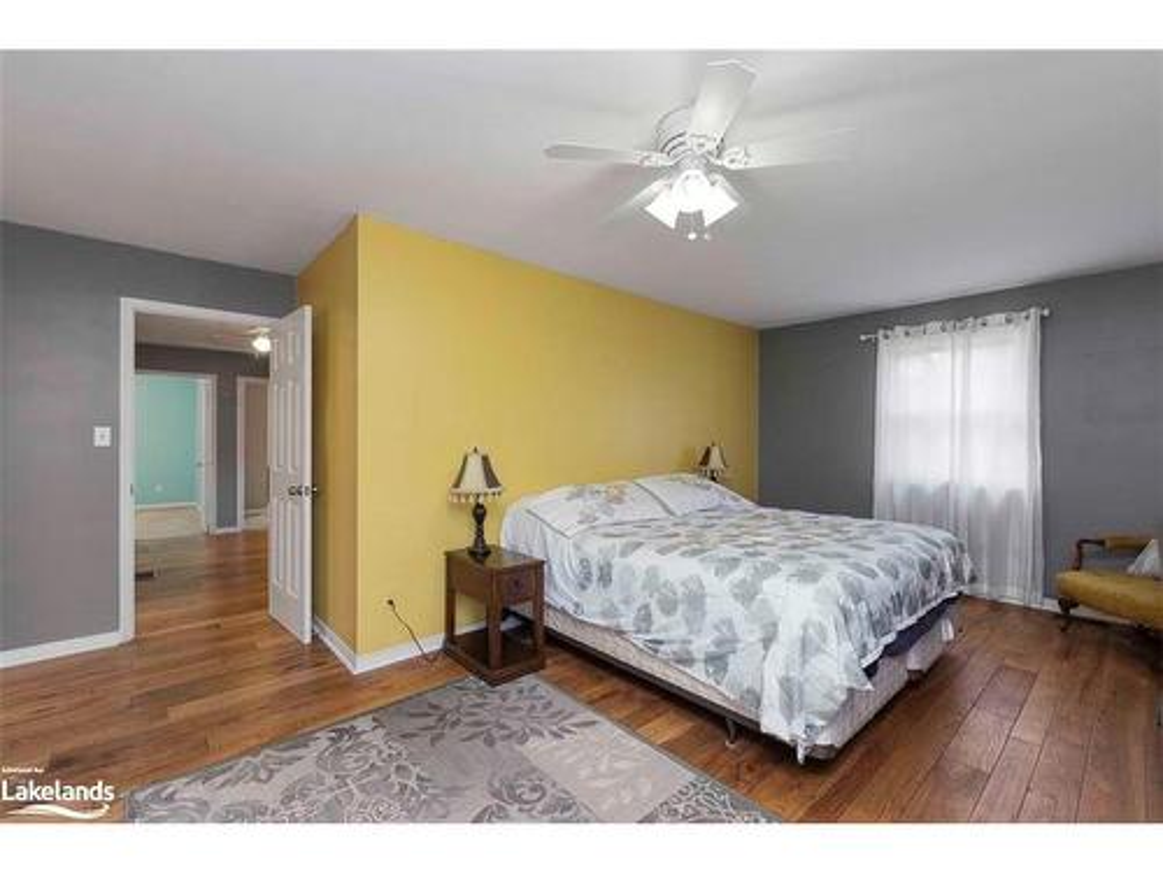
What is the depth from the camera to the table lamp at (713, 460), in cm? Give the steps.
Opposite edges: (713, 442), (713, 482)
Physical size parallel to the image plane ≈ 33.5 cm
Apparent size = 482 - 442 = 40 px
Focal length ≈ 500 px
Depth = focal length × physical size / apparent size = 500 × 33.5 / 40 = 418.8 cm
